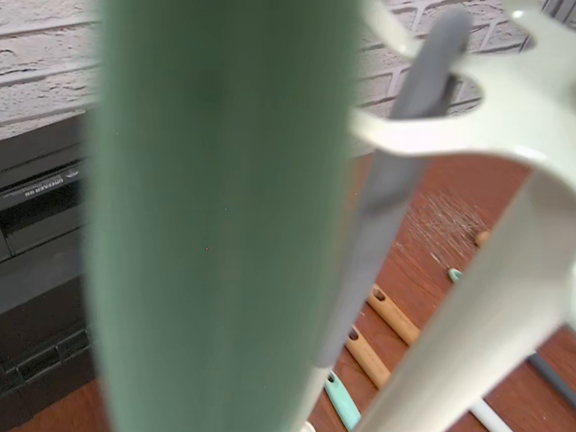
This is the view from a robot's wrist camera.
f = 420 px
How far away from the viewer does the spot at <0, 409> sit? 31.4 centimetres
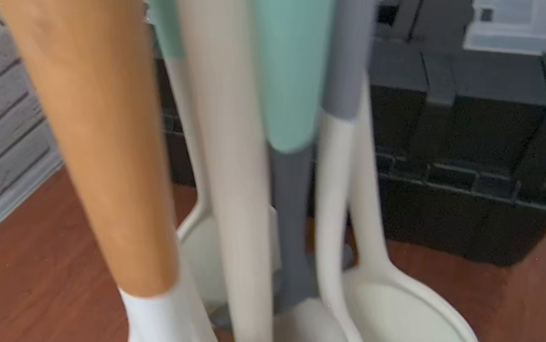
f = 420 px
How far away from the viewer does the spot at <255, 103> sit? 11.6 centimetres
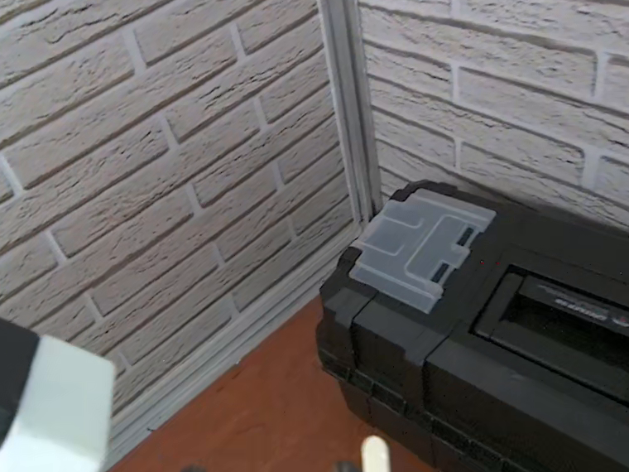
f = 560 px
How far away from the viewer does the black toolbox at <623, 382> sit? 40.9 centimetres
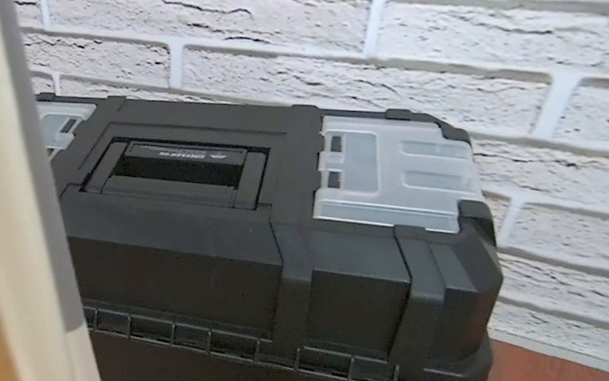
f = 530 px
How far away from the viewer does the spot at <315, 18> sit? 44.6 centimetres
